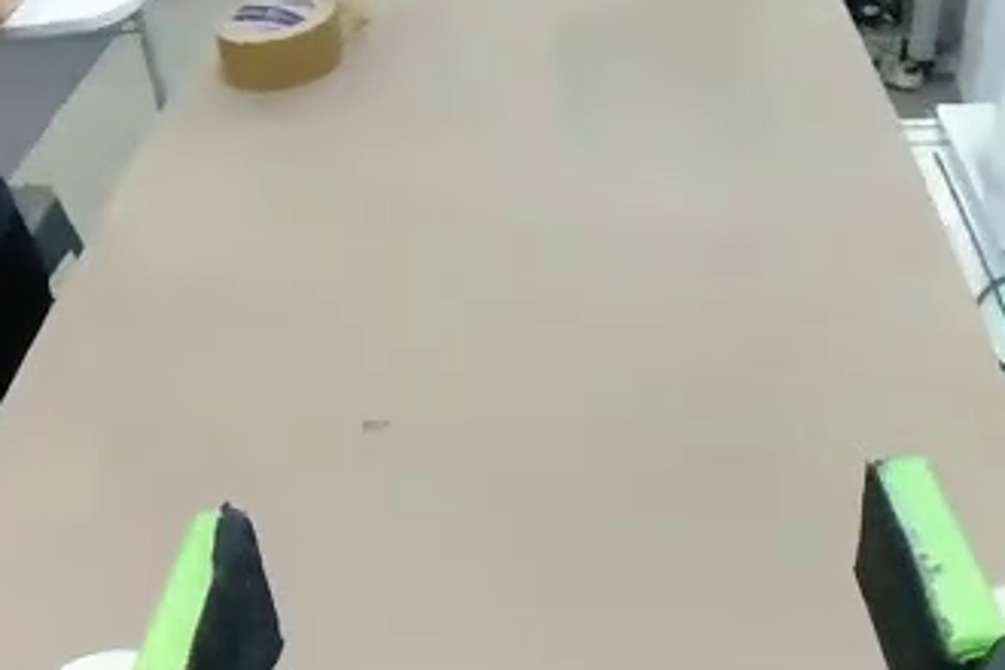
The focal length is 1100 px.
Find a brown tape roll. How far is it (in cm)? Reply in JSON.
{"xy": [281, 41], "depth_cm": 90.3}
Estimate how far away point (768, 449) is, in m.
0.556
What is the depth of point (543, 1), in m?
1.010
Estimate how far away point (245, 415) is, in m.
0.612
